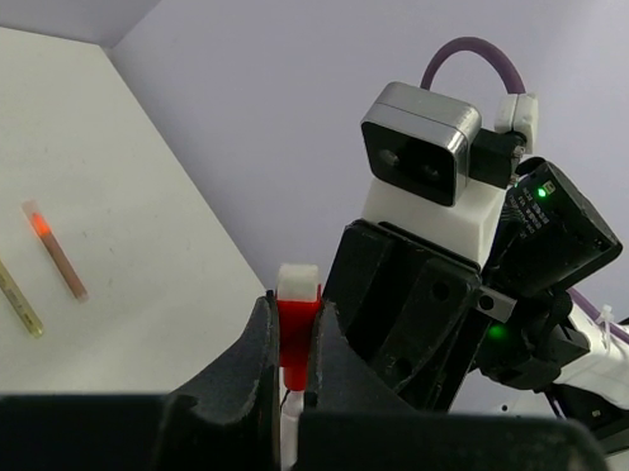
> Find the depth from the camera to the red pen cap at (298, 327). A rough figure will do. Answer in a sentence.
The photo places the red pen cap at (298, 327) at a depth of 12 cm.
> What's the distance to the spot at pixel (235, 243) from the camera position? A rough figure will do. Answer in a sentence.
By my estimate, the spot at pixel (235, 243) is 90 cm from the camera.
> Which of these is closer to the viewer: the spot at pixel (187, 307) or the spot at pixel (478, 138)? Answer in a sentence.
Between the spot at pixel (187, 307) and the spot at pixel (478, 138), the lens is nearest to the spot at pixel (478, 138).
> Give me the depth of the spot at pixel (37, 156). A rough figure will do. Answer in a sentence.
The spot at pixel (37, 156) is at a depth of 58 cm.
